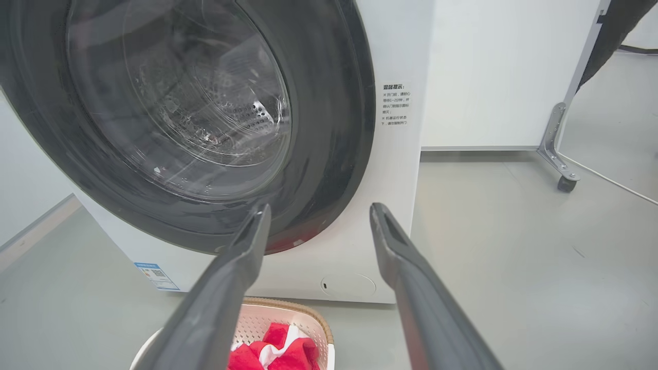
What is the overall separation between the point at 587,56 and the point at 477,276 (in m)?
0.772

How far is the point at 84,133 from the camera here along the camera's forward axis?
364 mm

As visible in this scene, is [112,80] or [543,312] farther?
[543,312]

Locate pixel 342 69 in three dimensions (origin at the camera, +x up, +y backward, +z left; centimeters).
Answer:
(13.9, -25.8, -1.3)

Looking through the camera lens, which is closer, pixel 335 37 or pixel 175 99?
pixel 335 37

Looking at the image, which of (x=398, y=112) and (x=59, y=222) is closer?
(x=398, y=112)

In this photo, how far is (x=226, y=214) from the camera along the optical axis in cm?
41.8

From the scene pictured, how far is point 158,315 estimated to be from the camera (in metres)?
0.606

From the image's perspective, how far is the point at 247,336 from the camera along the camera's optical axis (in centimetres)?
49.8

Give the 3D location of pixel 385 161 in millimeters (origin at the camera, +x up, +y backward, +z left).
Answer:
(59, -349, -78)

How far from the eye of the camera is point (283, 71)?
285 millimetres

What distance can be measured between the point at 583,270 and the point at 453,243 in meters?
0.310

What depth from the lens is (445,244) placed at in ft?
2.414

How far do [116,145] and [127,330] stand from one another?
18.14 inches

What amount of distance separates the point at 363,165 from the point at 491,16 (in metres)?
0.788

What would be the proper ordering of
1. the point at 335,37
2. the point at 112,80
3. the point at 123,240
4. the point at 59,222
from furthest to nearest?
the point at 59,222, the point at 123,240, the point at 112,80, the point at 335,37

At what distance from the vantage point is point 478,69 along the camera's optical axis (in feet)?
2.683

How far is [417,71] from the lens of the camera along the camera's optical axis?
27.6cm

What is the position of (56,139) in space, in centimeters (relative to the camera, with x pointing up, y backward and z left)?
(9.7, -35.8, 40.8)

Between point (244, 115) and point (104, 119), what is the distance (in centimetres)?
21.0

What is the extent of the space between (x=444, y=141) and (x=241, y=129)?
0.865 metres

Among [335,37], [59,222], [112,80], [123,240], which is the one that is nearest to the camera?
[335,37]

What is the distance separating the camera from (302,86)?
285mm
